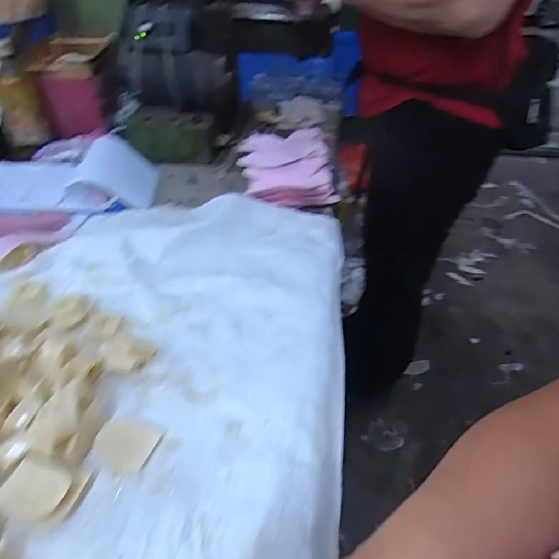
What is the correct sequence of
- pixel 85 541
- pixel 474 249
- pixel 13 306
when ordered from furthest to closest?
1. pixel 474 249
2. pixel 13 306
3. pixel 85 541

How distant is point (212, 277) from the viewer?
0.513 meters

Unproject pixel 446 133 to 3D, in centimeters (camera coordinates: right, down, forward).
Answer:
(26.7, -23.4, 67.4)

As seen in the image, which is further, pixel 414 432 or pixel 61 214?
pixel 414 432

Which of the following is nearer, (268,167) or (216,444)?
(216,444)

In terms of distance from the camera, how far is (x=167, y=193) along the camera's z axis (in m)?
0.696

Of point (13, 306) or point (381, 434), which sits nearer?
point (13, 306)

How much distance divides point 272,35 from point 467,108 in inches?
14.83

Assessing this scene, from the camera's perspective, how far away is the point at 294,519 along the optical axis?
1.057 feet

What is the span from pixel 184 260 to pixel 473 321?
1233 mm

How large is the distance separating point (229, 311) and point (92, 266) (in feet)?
0.586

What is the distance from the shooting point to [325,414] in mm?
389

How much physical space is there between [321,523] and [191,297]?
0.274 m

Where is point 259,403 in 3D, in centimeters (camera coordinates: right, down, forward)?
(-1.8, 11.4, 38.9)

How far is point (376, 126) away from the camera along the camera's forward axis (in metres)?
0.732

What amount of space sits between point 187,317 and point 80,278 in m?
0.141

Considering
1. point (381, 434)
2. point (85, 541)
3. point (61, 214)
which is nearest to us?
point (85, 541)

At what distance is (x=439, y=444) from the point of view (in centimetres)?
109.7

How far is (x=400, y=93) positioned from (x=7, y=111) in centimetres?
63.2

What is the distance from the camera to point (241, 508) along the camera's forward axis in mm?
325

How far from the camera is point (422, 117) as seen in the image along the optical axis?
2.165ft

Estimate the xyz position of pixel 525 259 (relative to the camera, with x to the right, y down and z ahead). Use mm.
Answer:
(1024, -83, 1757)

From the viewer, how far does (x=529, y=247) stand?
1.808m
